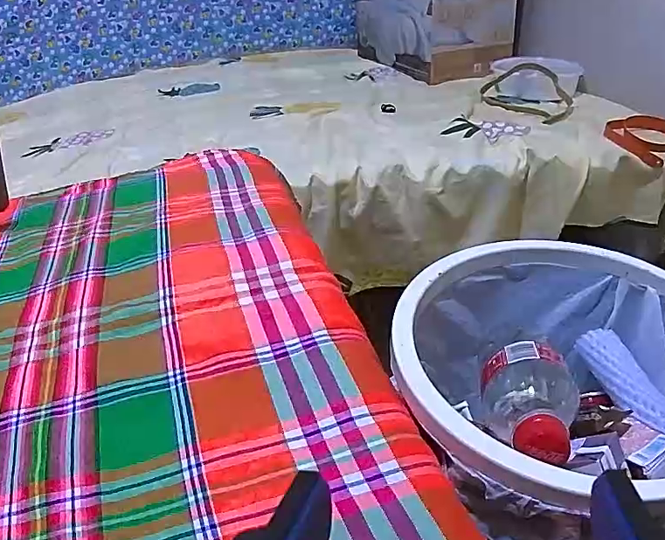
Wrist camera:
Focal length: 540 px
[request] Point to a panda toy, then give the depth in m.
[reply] not visible
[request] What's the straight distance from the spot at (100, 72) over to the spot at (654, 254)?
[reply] approx. 1.497 metres
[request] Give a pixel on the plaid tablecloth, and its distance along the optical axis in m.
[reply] (72, 386), 0.273 metres
